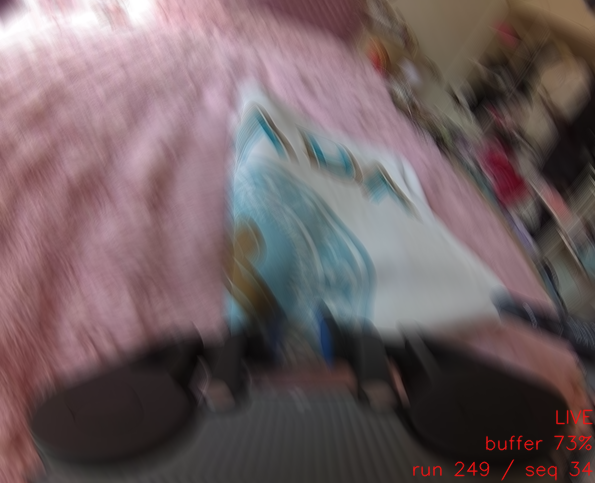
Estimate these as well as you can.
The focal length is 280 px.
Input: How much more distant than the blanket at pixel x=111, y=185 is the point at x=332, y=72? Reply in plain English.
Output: Approximately 87.2 centimeters.
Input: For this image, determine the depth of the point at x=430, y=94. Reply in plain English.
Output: Estimated at 217.2 centimeters.
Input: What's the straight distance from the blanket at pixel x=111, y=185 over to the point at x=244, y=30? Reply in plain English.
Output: The distance is about 136.5 centimeters.
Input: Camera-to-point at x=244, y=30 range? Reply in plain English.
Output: The point at x=244, y=30 sits about 106.1 centimeters away.
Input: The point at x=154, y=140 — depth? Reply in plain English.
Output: Around 23.7 centimeters.
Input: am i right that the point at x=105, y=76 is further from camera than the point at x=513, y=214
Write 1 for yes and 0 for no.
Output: 0
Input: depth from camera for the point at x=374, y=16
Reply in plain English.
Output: Somewhere near 141.5 centimeters.
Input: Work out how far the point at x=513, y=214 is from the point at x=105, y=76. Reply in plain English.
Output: About 224.2 centimeters.
